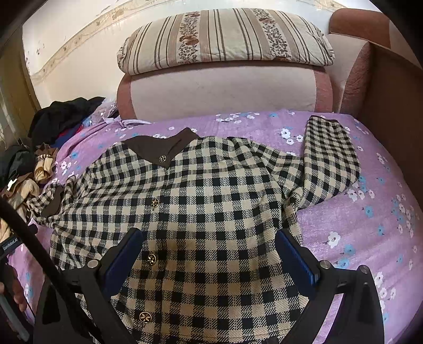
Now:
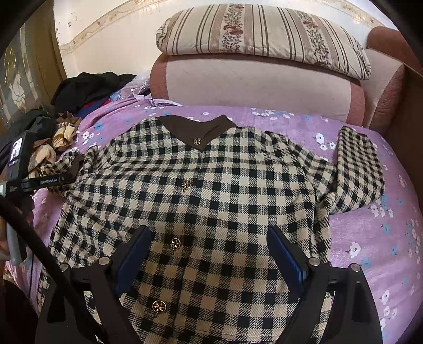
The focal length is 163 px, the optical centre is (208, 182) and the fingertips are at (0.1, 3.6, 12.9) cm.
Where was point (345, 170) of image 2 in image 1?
[313, 161]
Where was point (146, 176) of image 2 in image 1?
[119, 200]
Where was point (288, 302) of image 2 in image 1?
[264, 301]
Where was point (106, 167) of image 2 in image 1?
[84, 196]
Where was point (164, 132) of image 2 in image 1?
[131, 154]
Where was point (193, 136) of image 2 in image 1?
[158, 155]
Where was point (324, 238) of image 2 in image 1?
[294, 235]
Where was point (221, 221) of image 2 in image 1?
[190, 233]
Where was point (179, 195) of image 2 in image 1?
[149, 213]
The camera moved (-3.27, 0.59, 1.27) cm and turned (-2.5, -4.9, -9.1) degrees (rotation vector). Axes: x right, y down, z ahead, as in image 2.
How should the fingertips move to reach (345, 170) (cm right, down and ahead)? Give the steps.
Same point in image 1: (313, 161)
Lens distortion: too large to triangulate
Estimated depth ≈ 21.1 cm
Right of the camera ≈ 24.2 cm
Down from the camera ≈ -2.1 cm
Offset = (right, down, depth) − fingertips = (24.2, -2.1, 21.1) − (0.1, 3.6, 12.9) = (24.1, -5.7, 8.2) cm
Between the fingers? no
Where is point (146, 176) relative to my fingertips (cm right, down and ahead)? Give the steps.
Same point in image 1: (119, 200)
Lens distortion: too large to triangulate
Estimated depth ≈ 24.3 cm
Right of the camera ≈ -9.8 cm
Down from the camera ≈ -0.9 cm
Offset = (right, down, depth) − fingertips = (-9.8, -0.9, 24.3) − (0.1, 3.6, 12.9) = (-9.9, -4.5, 11.4) cm
Between the fingers? no
